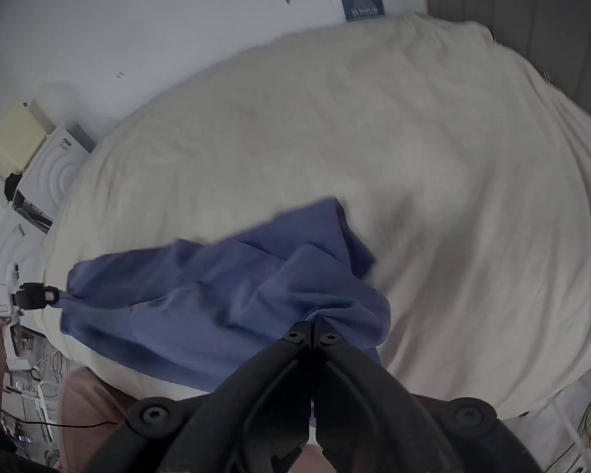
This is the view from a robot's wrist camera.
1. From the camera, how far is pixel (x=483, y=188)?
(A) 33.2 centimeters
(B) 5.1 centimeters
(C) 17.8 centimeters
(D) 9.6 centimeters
C
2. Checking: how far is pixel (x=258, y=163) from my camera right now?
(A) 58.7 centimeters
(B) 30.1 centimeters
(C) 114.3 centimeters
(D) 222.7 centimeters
B
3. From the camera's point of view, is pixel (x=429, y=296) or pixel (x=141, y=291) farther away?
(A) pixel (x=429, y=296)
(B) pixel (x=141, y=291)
B
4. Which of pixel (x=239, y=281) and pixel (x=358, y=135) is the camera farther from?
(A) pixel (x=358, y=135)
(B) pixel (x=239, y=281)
A
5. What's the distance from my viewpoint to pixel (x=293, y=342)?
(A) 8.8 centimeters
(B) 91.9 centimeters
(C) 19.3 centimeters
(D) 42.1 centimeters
A
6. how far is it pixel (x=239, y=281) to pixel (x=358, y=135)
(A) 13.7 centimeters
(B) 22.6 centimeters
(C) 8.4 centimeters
B
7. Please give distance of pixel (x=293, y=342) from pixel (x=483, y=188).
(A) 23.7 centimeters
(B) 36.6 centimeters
A
